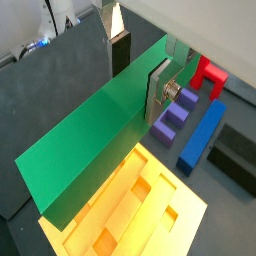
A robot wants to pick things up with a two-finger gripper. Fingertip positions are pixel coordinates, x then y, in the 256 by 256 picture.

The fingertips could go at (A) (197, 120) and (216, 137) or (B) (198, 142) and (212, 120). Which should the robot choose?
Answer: A

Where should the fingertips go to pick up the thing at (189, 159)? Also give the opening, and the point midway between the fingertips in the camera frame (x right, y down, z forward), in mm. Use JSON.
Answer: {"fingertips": [[192, 129], [211, 145]], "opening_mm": 58, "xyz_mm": [210, 17, 428]}

